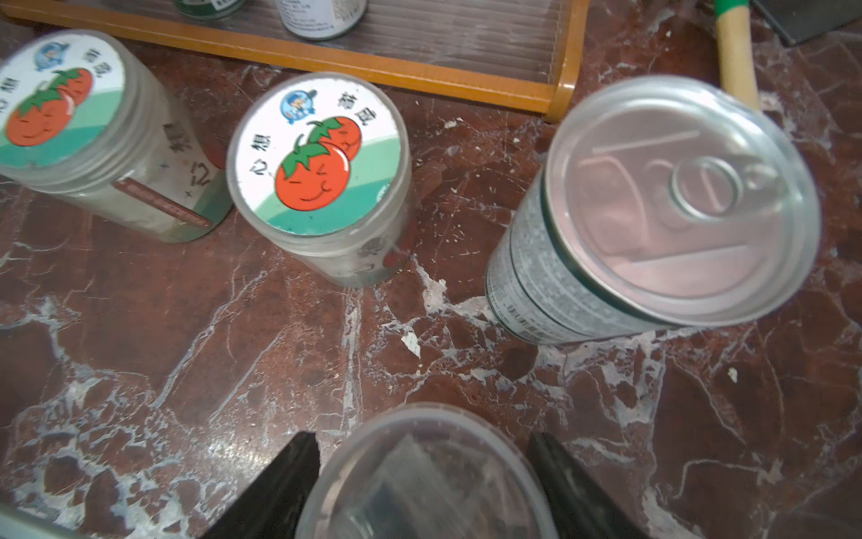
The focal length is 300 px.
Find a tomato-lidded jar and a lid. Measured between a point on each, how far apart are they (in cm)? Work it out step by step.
Tomato-lidded jar: pixel (100, 144), depth ≈ 14.6 cm
Lid: pixel (683, 206), depth ≈ 9.1 cm
Gap across the image ≈ 23.7 cm
Depth gap = 14.6 − 9.1 = 5.5 cm
Total distance = √(gap across the image² + depth gap²) = √(23.7² + 5.5²) = 24.3 cm
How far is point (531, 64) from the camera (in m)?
0.249
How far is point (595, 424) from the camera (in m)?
0.183
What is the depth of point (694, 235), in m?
0.089
